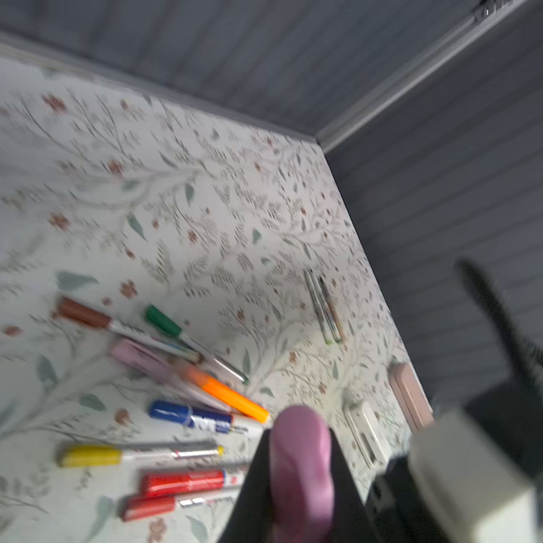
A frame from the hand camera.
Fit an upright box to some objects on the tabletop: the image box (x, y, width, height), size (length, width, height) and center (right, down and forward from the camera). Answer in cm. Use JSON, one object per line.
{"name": "blue marker", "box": [148, 400, 117, 38], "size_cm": [12.5, 1.8, 1.9], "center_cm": [-6.5, 14.4, 31.9]}

